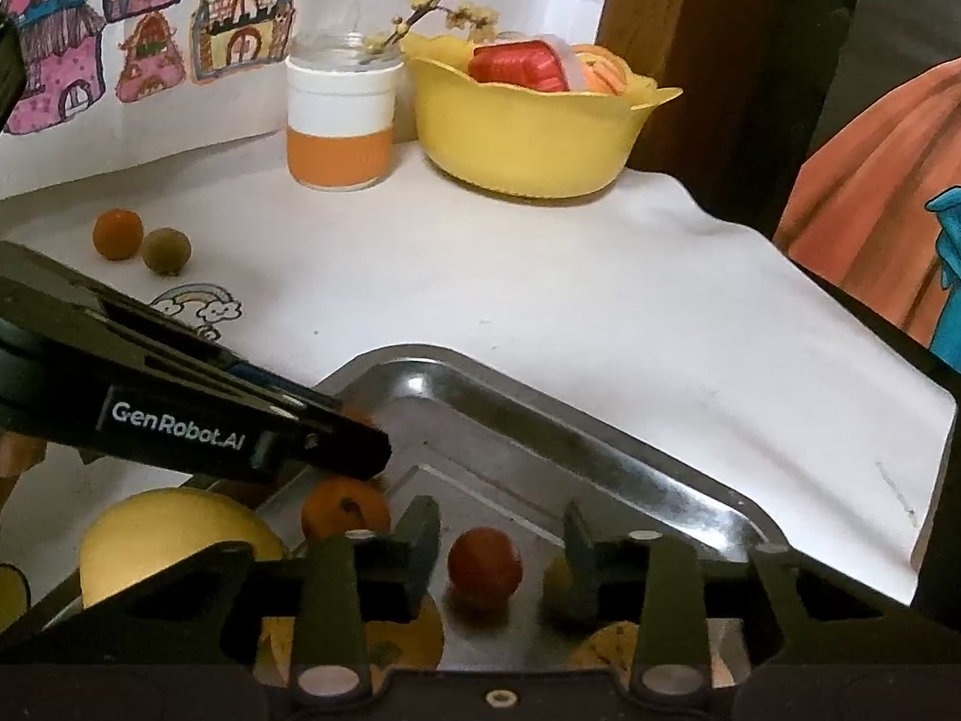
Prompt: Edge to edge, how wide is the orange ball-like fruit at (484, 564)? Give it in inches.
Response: 0.9 in

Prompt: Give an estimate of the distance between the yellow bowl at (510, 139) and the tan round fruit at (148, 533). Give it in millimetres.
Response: 327 mm

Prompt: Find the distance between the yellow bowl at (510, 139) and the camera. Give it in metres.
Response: 0.371 m

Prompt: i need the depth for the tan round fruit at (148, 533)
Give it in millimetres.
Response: 128 mm

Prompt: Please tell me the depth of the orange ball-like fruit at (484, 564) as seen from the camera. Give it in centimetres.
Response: 17.4 cm

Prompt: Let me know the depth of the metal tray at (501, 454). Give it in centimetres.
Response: 23.7 cm

